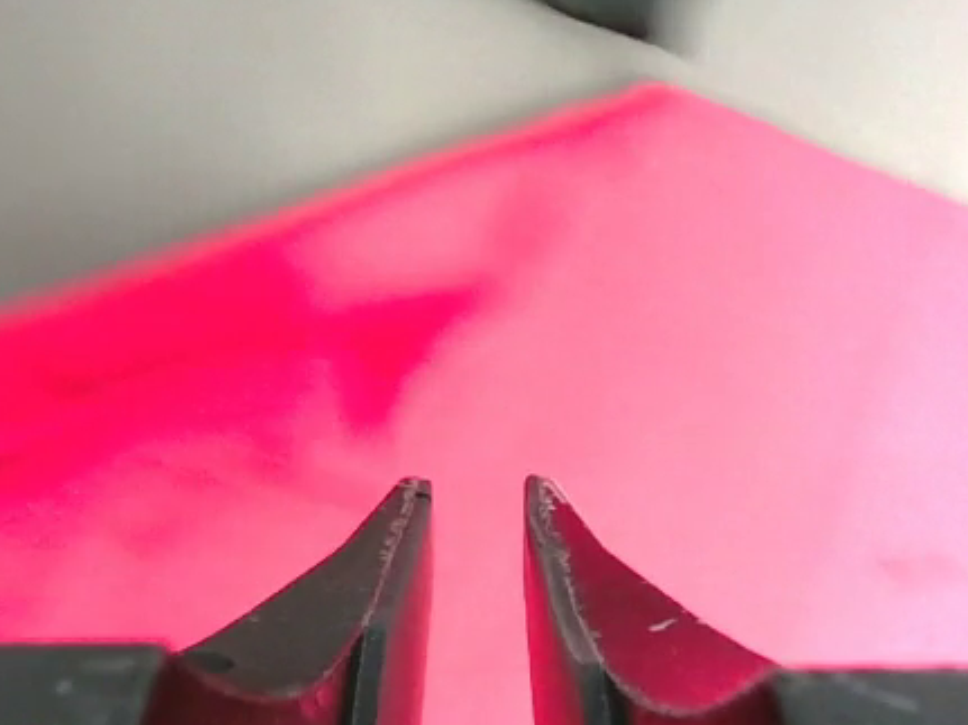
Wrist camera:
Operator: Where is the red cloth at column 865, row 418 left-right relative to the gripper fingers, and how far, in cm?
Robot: right by 12.4 centimetres
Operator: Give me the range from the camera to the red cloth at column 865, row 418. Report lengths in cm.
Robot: 27.8 centimetres
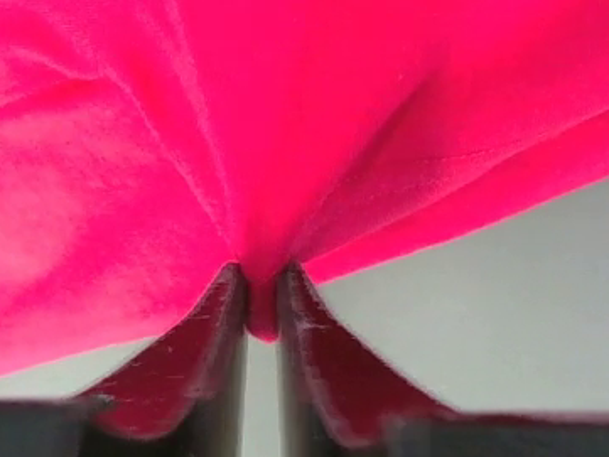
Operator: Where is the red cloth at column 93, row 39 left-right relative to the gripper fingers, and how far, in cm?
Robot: left by 4.3 centimetres
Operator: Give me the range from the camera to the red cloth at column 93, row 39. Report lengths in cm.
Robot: 16.7 centimetres
